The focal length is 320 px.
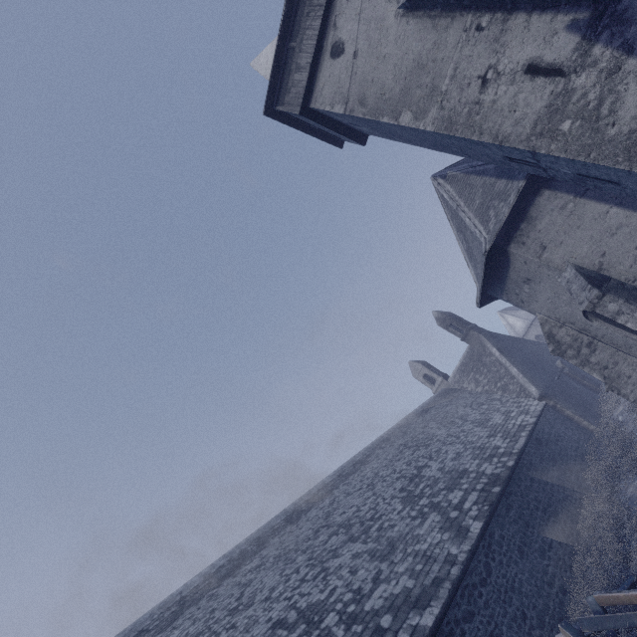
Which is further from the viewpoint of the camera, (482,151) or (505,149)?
(482,151)

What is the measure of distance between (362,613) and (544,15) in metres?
14.1

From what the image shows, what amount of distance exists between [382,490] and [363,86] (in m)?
15.5

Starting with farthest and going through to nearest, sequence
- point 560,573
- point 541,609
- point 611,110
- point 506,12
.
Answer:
point 560,573 > point 541,609 > point 506,12 > point 611,110

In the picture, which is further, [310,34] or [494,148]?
[310,34]

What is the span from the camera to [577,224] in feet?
31.1

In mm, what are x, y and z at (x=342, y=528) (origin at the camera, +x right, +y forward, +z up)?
(965, 12609, -8295)

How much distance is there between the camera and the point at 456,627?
7547 mm

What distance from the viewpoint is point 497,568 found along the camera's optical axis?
9.09 meters

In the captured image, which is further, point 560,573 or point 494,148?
point 560,573

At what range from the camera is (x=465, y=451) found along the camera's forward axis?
15.4m

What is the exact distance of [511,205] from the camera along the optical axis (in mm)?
9992

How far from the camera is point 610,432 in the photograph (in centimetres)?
1456

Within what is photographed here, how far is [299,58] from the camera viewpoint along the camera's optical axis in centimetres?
1043

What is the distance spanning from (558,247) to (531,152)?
442cm

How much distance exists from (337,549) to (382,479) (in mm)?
4946

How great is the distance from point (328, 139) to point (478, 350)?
20.5 meters

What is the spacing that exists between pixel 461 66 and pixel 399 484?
15142 mm

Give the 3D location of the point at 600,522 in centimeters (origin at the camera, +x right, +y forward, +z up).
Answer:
(901, 1017, -650)

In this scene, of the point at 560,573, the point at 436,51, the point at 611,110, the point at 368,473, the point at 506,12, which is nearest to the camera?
the point at 611,110

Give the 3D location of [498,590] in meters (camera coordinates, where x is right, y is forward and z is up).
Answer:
(4.83, 8.57, -7.32)

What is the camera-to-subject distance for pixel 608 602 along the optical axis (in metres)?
7.06

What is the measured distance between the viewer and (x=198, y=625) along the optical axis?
32.3ft
